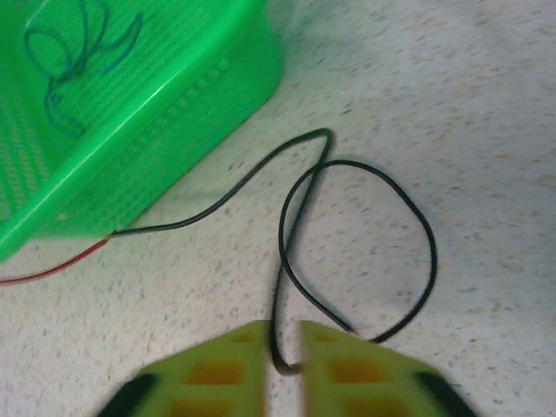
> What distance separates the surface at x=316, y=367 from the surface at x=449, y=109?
18.0cm.
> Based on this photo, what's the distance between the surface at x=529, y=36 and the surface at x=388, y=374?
21.4cm.
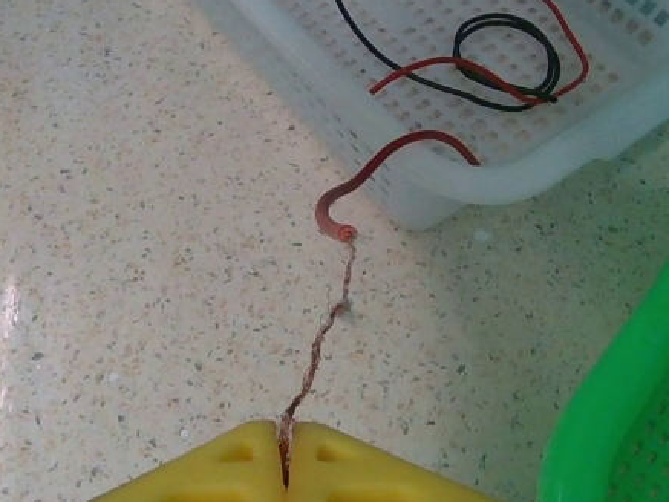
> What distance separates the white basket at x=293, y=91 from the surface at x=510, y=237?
13.3cm.
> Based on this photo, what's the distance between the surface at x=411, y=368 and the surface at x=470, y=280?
5.5cm.
